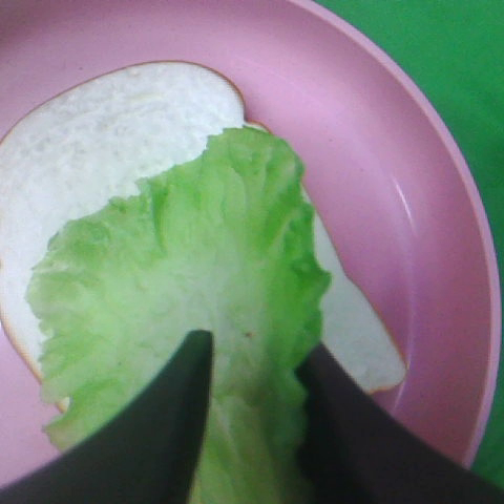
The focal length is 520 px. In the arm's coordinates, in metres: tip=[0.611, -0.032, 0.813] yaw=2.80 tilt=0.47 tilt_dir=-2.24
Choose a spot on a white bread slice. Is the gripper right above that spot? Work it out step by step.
White bread slice: at (141, 120)
Where the gripper would land: (252, 369)
Gap right in the image: about -0.028 m
Gap up in the image: about 0.070 m
Image right, in the arm's axes = (cos(yaw), sin(yaw)) = (cos(2.80), sin(2.80)) = (-0.942, 0.335)
Image up, in the arm's axes = (-sin(yaw), cos(yaw)) = (-0.335, -0.942)
Move = gap right * image right + gap up * image up = -0.028 * (-0.942, 0.335) + 0.070 * (-0.335, -0.942) = (0.003, -0.075) m
New position = tip + move = (0.611, -0.032) + (0.003, -0.075) = (0.614, -0.107) m
Length of the move = sqrt(0.003^2 + (-0.075)^2) = 0.075 m
Lined up (within 0.02 m)? 0.075 >= 0.02, so no
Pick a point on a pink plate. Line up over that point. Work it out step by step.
Pink plate: at (391, 186)
Where the gripper would land: (252, 369)
Gap right in the image: about 0.058 m
Gap up in the image: about 0.052 m
Image right, in the arm's axes = (cos(yaw), sin(yaw)) = (cos(2.80), sin(2.80)) = (-0.942, 0.335)
Image up, in the arm's axes = (-sin(yaw), cos(yaw)) = (-0.335, -0.942)
Move = gap right * image right + gap up * image up = 0.058 * (-0.942, 0.335) + 0.052 * (-0.335, -0.942) = (-0.072, -0.030) m
New position = tip + move = (0.611, -0.032) + (-0.072, -0.030) = (0.539, -0.062) m
Length of the move = sqrt((-0.072)^2 + (-0.030)^2) = 0.078 m
Lined up already (within 0.02 m)? 0.078 >= 0.02, so no
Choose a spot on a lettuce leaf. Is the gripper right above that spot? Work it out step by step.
Lettuce leaf: at (206, 251)
Where the gripper would land: (252, 369)
Gap right in the image: about -0.012 m
Gap up in the image: about 0.027 m
Image right, in the arm's axes = (cos(yaw), sin(yaw)) = (cos(2.80), sin(2.80)) = (-0.942, 0.335)
Image up, in the arm's axes = (-sin(yaw), cos(yaw)) = (-0.335, -0.942)
Move = gap right * image right + gap up * image up = -0.012 * (-0.942, 0.335) + 0.027 * (-0.335, -0.942) = (0.002, -0.029) m
New position = tip + move = (0.611, -0.032) + (0.002, -0.029) = (0.613, -0.061) m
Length of the move = sqrt(0.002^2 + (-0.029)^2) = 0.029 m
Lined up (within 0.02 m)? 0.029 >= 0.02, so no
